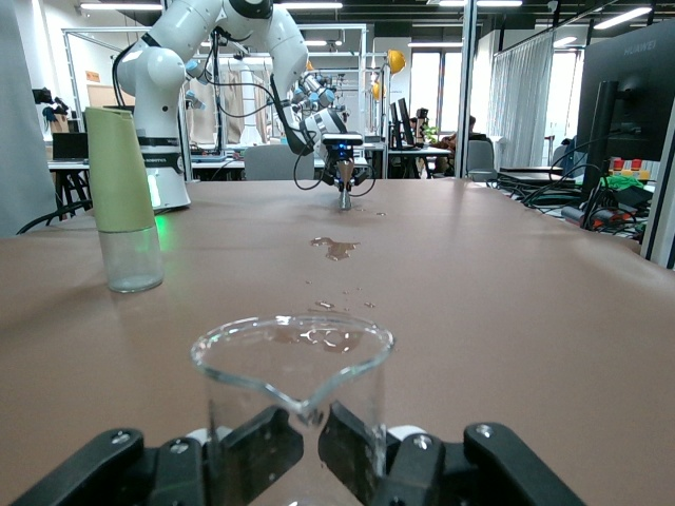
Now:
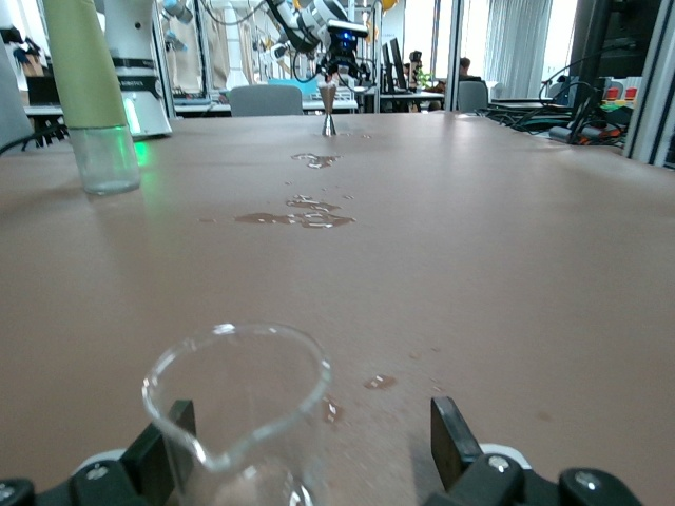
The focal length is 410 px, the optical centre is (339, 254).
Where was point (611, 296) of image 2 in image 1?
[655, 469]
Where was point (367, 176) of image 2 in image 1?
[386, 273]
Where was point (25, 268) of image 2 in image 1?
[53, 403]
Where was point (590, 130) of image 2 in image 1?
[602, 212]
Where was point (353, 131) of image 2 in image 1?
[367, 205]
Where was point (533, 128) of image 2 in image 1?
[544, 202]
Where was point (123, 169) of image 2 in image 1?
[148, 267]
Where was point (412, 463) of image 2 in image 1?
out of view
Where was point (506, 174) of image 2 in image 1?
[525, 273]
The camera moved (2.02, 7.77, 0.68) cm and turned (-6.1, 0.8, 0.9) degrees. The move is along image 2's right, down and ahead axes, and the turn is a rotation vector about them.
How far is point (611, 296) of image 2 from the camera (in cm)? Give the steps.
In image 1: (655, 469)
Lens distortion: small
Without the rotation = (655, 469) rotated by (6.1, -0.8, -0.9) degrees = (634, 410)
Disparity in y = 410 − 296 = 114 px
Pixels from centre = 410 − 254 = 156 px
Depth = (focal length × move down − pixels from centre × move ahead) ÷ disparity = (410 × 7.77 − 156 × 0.68) ÷ 114 = (3185.7 − 106.08) ÷ 114 = 3079.62 ÷ 114 = 27.0 cm
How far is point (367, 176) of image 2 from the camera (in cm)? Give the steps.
In image 1: (386, 273)
Lens distortion: small
Without the rotation = (386, 273) rotated by (6.1, -0.8, -0.9) degrees = (380, 229)
Disparity in y = 229 − 176 = 53 px
Pixels from centre = 229 − 254 = -25 px
Depth = (focal length × move down − pixels from centre × move ahead) ÷ disparity = (410 × 7.77 − (-25) × 0.68) ÷ 53 = (3185.7 − (-17)) ÷ 53 = 3202.7 ÷ 53 = 60.4 cm
